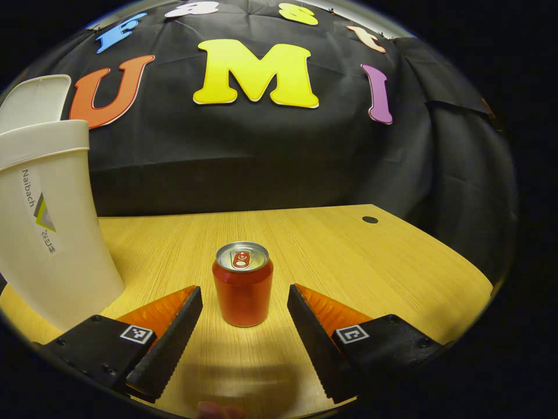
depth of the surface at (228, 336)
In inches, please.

6.8 inches

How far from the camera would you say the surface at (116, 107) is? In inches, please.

12.0 inches

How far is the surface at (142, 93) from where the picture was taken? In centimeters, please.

32.3 centimeters

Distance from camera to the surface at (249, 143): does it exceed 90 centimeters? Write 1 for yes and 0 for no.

0

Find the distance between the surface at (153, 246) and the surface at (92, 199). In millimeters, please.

216 millimeters

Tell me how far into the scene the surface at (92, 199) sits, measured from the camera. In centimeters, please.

15.7 centimeters

